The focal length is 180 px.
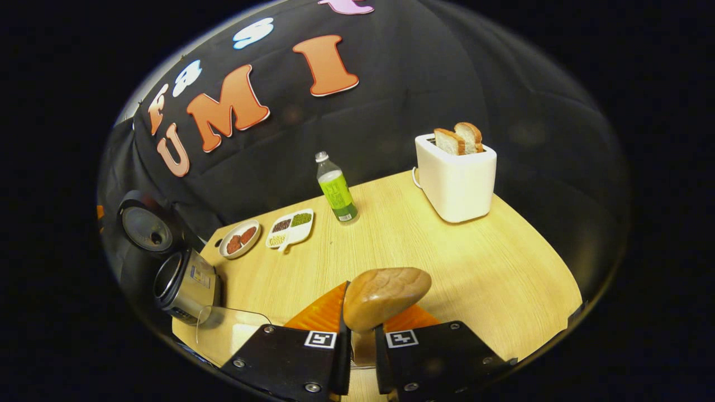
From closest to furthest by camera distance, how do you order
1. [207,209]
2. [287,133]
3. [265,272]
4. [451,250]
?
[451,250]
[265,272]
[287,133]
[207,209]

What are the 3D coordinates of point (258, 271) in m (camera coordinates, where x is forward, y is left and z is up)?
(0.403, 0.273, -0.205)

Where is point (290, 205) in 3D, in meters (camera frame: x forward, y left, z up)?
(0.725, 0.294, -0.002)

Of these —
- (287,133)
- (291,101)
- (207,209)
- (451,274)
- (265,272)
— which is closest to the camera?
(451,274)

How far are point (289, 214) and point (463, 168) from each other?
583mm

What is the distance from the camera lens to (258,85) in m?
0.409

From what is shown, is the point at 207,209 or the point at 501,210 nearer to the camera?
the point at 501,210

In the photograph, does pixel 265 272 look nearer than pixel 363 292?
No

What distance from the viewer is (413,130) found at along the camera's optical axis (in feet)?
1.865

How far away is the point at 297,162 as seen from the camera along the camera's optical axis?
61.5 centimetres

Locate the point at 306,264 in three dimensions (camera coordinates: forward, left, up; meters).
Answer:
(0.380, 0.120, -0.156)

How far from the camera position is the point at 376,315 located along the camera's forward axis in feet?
0.250

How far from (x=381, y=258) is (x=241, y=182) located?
65.9cm

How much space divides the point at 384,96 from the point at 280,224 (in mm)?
593

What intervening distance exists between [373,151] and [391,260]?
441 millimetres

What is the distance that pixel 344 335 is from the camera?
71 millimetres

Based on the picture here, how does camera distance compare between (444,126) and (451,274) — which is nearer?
(451,274)

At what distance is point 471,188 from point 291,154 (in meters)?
0.575

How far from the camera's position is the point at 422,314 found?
8.8cm

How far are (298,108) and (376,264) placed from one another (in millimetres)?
573

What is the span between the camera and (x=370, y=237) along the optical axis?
0.400 m

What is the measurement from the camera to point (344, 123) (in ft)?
1.781

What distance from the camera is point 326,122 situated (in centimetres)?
53.6
